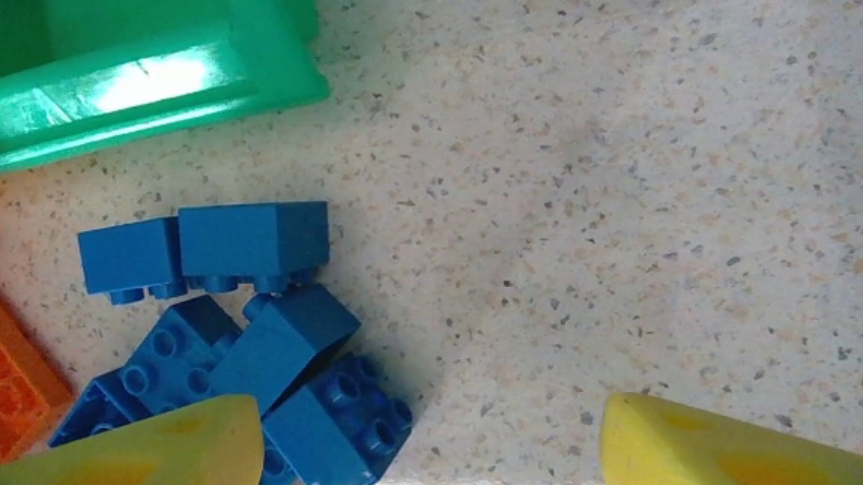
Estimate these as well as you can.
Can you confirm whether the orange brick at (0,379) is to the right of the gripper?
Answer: no
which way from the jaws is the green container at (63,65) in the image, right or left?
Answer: left
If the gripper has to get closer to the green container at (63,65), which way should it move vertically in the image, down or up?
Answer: up
